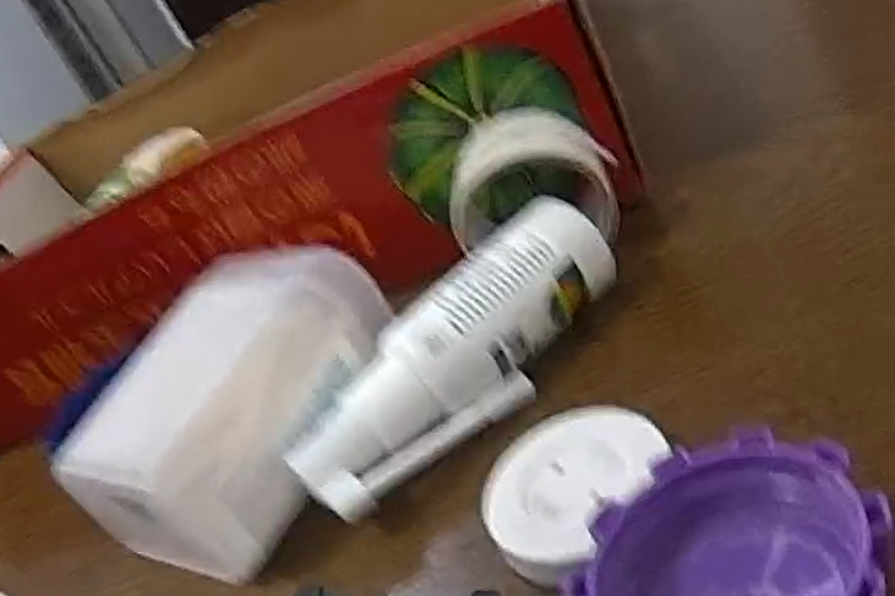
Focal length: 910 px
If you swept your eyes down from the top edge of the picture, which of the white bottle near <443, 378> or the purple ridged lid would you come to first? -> The white bottle
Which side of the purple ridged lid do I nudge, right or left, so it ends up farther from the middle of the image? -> Left
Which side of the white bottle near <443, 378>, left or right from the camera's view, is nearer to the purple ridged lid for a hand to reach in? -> Right
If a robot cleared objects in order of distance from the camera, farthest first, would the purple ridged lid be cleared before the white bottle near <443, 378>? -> No
